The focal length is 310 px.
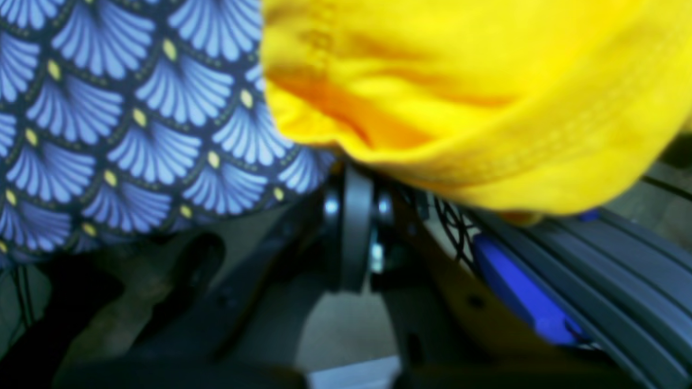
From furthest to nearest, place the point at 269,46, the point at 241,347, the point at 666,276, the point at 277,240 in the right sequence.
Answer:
1. the point at 666,276
2. the point at 269,46
3. the point at 277,240
4. the point at 241,347

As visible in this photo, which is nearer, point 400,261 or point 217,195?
point 400,261

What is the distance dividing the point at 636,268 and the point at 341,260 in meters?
0.203

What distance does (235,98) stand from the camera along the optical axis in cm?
11.7

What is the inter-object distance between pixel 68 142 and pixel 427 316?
0.453 feet

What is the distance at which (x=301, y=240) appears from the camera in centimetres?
8.4

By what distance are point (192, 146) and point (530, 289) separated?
27.6 centimetres

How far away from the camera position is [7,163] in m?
0.117

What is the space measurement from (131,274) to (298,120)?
43.90 inches

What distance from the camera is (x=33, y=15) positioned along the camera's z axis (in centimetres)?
10.1

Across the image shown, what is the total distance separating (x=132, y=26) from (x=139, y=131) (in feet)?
0.115

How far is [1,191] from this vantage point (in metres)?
0.120

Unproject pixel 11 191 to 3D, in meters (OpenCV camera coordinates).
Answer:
(-0.130, -0.001, 0.121)

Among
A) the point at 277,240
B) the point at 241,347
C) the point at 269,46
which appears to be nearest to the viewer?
the point at 241,347

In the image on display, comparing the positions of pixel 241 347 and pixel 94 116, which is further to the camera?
pixel 94 116

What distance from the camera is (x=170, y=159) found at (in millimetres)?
122

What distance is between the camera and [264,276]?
7.0 cm

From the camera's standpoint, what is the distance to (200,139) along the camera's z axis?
12.1cm

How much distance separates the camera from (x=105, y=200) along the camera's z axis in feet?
0.410

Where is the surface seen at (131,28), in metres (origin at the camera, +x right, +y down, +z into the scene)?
(-0.071, -0.055, 0.105)

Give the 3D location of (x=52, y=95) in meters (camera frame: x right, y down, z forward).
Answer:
(-0.103, -0.035, 0.110)

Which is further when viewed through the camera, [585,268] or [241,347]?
[585,268]

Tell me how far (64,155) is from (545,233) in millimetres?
291
